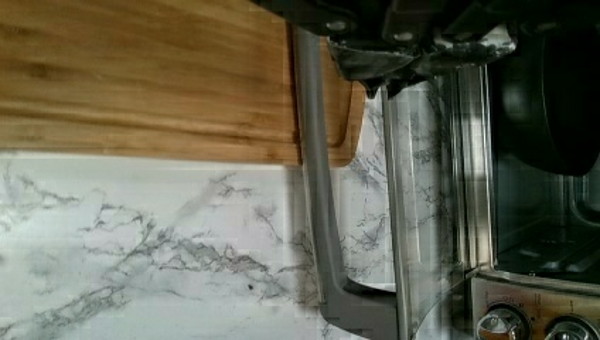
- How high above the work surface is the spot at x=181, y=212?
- 0.0 cm
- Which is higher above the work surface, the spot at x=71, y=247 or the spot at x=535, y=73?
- the spot at x=535, y=73
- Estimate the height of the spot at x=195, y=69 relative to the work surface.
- 1.9 cm
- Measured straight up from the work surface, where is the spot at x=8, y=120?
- 1.8 cm
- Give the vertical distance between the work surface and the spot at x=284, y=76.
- 1.9 cm
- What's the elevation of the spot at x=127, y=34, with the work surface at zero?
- 1.9 cm
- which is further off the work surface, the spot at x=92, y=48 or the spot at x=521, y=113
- the spot at x=521, y=113
